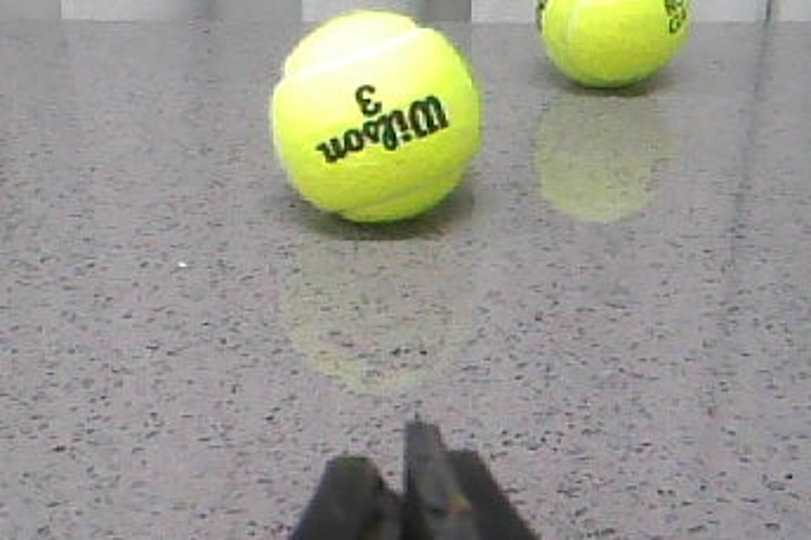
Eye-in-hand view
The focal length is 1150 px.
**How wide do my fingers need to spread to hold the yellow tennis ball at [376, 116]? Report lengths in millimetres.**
Approximately 68 mm

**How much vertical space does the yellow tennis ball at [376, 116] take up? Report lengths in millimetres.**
Approximately 66 mm

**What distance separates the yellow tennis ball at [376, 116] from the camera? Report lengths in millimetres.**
Approximately 360 mm

